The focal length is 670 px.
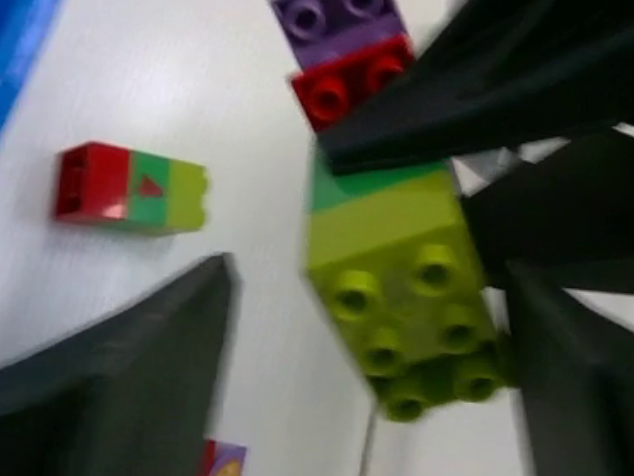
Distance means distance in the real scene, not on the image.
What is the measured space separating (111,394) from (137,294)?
24.6cm

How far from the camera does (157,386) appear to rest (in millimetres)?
110

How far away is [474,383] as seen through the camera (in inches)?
5.63

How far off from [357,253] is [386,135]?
3.0cm

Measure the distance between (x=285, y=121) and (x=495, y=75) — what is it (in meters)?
0.276

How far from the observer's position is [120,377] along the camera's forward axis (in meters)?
0.094

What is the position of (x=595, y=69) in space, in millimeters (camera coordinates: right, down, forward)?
(50, -30, 113)

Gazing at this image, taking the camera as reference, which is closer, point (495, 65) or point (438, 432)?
point (495, 65)

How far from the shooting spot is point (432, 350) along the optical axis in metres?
0.135

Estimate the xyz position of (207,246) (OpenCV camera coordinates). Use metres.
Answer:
(-0.057, 0.004, 0.360)

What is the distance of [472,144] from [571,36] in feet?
0.108

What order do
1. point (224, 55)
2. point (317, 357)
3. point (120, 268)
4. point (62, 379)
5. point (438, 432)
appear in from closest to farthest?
point (62, 379) → point (120, 268) → point (224, 55) → point (317, 357) → point (438, 432)

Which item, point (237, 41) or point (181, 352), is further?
point (237, 41)

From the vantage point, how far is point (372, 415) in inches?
17.11

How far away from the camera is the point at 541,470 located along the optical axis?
11.2 cm

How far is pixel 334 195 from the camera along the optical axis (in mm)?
147

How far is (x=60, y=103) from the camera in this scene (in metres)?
0.312

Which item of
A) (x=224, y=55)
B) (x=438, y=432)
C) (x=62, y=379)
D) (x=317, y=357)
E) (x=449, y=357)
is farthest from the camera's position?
(x=438, y=432)

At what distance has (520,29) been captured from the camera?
0.446ft

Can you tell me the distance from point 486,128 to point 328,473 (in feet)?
1.052

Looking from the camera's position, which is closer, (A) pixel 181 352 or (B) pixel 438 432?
(A) pixel 181 352

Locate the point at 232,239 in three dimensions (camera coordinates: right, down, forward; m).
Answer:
(-0.045, 0.000, 0.372)

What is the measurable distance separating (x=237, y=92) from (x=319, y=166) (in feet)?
0.764
